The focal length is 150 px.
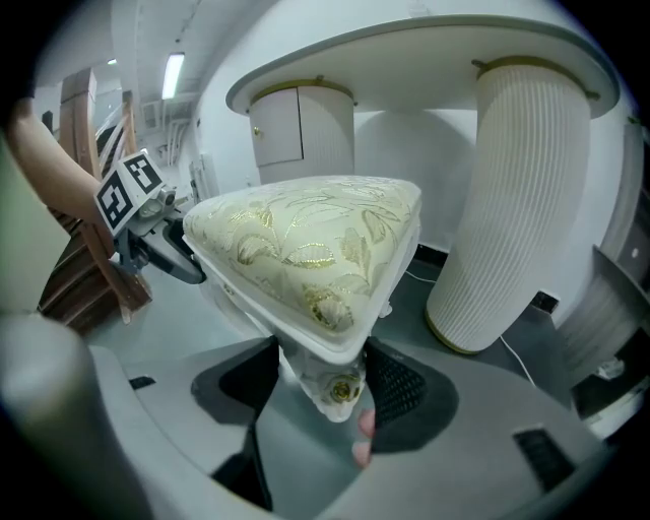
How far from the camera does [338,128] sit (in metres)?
0.513

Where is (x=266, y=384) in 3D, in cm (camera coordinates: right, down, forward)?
(-3.3, 7.0, 7.1)

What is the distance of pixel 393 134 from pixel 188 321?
39.25 inches

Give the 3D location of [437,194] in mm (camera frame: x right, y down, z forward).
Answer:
(386, -232, 436)

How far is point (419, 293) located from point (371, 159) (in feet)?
1.627

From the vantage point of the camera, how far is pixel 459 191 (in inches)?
15.27

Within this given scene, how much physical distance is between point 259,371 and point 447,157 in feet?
2.125

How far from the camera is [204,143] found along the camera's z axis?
125.7 cm

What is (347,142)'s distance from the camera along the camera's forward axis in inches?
21.50

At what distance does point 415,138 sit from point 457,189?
0.218 metres

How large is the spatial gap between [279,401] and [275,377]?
0.775 feet

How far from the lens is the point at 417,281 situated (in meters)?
0.390

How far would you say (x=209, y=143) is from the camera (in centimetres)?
123.3

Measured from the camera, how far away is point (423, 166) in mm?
417

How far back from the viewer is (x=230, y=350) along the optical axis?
61 mm

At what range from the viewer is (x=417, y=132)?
14.44 inches

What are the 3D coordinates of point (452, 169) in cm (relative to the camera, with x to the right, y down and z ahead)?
(41.1, -30.0, 36.7)
